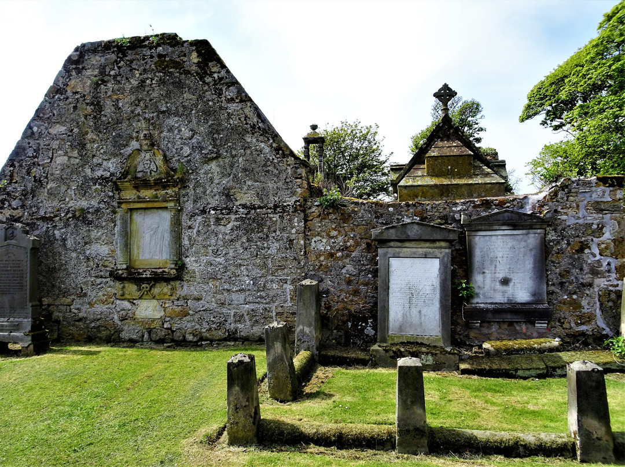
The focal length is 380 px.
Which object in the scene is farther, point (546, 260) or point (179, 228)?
point (179, 228)

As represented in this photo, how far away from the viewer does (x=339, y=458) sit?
3137 millimetres

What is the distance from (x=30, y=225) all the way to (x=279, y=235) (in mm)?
5090

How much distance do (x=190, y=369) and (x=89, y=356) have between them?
1979mm

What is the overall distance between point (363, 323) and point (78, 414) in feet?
13.5

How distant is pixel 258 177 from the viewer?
6852 mm

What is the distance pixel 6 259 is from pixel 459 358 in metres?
7.79

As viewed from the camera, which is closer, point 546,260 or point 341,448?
point 341,448

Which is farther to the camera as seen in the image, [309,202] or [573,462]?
[309,202]

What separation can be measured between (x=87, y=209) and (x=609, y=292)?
912 cm

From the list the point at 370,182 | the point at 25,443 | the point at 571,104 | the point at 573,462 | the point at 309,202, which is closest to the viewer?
the point at 573,462

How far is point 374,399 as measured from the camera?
166 inches

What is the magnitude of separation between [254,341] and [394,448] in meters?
3.90

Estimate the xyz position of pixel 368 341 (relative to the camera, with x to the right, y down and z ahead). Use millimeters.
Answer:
(944, 1815, 6316)

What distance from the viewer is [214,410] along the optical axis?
4.06 meters

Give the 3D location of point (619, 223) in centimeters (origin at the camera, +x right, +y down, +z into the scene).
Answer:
(466, -15, 573)

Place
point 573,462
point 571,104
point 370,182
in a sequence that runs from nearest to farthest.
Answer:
point 573,462
point 571,104
point 370,182

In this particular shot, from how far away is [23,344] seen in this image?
6.34 meters

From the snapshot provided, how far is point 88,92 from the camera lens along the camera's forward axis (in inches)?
297

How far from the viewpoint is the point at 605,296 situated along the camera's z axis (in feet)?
18.7

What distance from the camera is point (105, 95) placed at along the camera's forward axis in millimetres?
7480

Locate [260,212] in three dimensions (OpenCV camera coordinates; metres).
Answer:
(-0.94, -0.37, 6.80)

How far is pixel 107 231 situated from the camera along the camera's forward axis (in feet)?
23.8
